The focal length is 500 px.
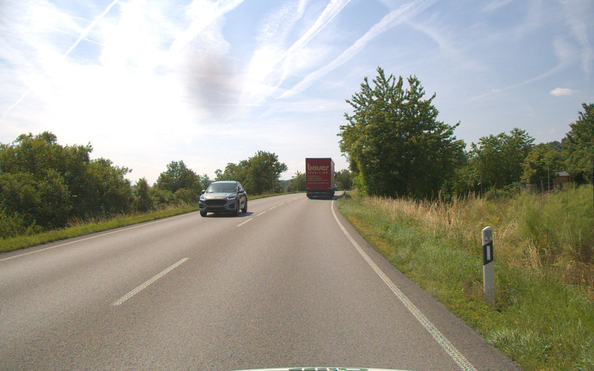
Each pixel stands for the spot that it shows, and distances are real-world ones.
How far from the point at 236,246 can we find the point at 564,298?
7.67m

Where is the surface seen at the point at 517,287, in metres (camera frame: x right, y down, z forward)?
(2.95, 1.37, 6.85)

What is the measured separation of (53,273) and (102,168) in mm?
22730

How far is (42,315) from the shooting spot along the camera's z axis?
578 cm

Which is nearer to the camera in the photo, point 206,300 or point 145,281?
point 206,300

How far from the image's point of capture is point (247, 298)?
6.64 m

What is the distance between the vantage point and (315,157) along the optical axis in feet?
161

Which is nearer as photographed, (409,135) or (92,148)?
(92,148)

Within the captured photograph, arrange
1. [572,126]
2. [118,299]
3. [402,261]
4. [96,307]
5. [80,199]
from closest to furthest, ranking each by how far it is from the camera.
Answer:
[96,307] < [118,299] < [402,261] < [80,199] < [572,126]

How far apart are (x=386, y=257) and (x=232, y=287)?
14.0 ft

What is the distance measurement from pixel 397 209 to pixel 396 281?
41.0 feet

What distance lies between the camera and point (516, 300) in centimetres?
600

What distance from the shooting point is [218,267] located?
902 centimetres

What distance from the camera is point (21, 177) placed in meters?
22.7

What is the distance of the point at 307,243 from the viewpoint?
41.9 feet

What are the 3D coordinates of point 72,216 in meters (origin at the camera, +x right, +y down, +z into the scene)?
(-11.77, 1.65, 25.67)

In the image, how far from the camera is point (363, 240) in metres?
13.9

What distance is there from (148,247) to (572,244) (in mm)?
9072

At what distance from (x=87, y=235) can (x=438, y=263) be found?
11262mm

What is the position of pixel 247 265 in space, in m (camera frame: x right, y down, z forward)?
(-1.01, 1.48, 9.28)

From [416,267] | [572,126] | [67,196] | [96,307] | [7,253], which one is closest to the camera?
[96,307]

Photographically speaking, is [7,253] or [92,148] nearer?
[7,253]

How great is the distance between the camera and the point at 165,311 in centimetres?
600
